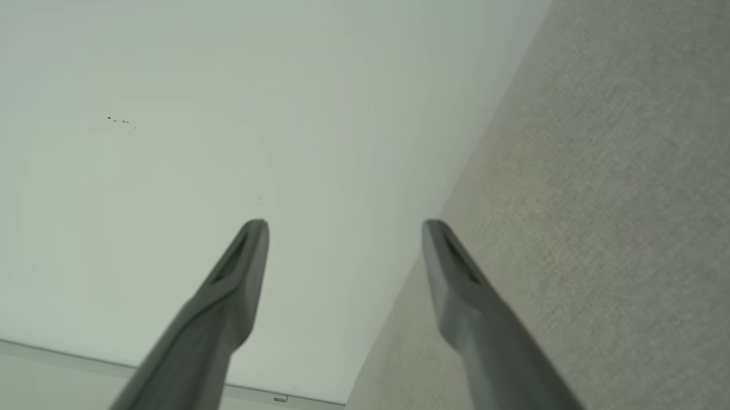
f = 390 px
(1) From where this photo was taken, how far away is the surface at <405, 55> in metres? Just the number.
Solution: 0.554
(2) Which is nearer to us in this shot, the surface at <656, 239> or the surface at <570, 341>?
Solution: surface at <656, 239>
(3) Straight-line distance, the surface at <405, 55> to the surface at <113, 335> in metres? Just the number.
Solution: 1.007
(4) Let me know the depth of the surface at <113, 335>. I need it in metres. Just the number.
Solution: 0.973
(5) The surface at <335, 314> and the surface at <76, 78>: which of them is farther from the lens?
Solution: surface at <335, 314>
(6) In this picture, how far from the camera is the surface at <144, 265> in metres? Just the number.
Solution: 0.815
(7) Estimate, in the real 3D scene, the distance from the surface at <656, 239> to the surface at <144, 265>. I need it in metres. Just the number.
Solution: 0.890
